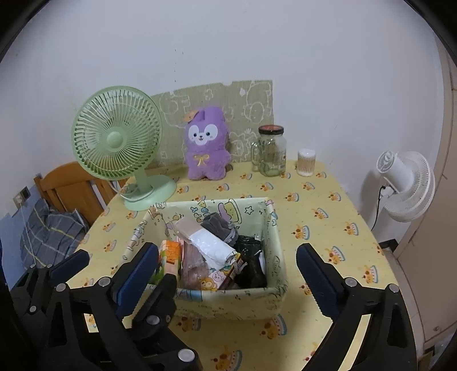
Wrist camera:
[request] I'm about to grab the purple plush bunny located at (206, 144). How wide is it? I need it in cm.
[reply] About 12.9 centimeters across.
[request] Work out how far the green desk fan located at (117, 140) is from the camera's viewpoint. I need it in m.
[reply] Roughly 0.292 meters.
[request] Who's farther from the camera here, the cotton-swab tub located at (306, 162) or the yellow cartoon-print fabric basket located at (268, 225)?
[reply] It would be the cotton-swab tub.
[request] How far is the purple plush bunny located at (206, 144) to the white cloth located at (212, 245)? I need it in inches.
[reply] Around 13.4 inches, point to point.
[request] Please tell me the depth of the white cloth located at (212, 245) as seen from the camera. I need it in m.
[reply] Maybe 0.213 meters.
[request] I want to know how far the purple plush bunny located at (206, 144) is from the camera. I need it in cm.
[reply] I'd say 48.1 centimeters.
